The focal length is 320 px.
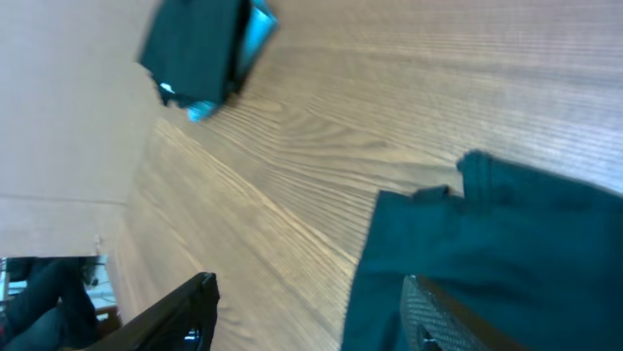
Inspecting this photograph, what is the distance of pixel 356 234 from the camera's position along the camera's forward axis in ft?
1.059

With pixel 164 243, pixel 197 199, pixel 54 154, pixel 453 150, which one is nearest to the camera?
pixel 453 150

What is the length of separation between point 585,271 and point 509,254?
36 mm

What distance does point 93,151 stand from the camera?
2.434 feet

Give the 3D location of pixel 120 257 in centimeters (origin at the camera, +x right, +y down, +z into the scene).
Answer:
(-46.0, 20.4, 76.6)

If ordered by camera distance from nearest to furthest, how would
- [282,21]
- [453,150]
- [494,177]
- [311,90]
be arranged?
[494,177] < [453,150] < [311,90] < [282,21]

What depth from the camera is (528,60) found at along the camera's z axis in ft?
0.818

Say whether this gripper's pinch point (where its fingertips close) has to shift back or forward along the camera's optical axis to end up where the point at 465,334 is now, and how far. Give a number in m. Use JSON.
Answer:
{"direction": "back", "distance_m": 0.035}

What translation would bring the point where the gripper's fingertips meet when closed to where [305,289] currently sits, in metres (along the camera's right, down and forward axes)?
(-0.004, 0.094, 0.259)

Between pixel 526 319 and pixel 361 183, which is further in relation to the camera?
pixel 361 183

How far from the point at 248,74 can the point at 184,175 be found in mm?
237

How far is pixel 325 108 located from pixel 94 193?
2.240ft

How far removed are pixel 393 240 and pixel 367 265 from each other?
0.032 m

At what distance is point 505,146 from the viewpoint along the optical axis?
247mm

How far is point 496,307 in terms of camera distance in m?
0.183

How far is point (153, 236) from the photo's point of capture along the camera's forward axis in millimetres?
658

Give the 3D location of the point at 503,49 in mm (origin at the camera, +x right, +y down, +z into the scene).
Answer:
(164, -105, 264)

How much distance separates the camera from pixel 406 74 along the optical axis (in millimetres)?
324

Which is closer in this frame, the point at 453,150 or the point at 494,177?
the point at 494,177

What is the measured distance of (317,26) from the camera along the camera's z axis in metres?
0.437

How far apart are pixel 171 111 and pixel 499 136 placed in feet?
2.243

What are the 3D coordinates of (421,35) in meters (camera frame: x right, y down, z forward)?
(0.115, -0.142, 0.322)

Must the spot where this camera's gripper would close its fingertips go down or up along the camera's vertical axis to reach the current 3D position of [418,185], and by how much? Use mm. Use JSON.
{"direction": "up", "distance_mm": 24}

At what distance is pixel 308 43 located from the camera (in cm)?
44.3

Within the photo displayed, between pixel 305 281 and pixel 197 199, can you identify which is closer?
pixel 305 281

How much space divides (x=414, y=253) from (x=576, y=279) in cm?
9.2

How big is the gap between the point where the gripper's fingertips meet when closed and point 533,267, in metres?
0.156
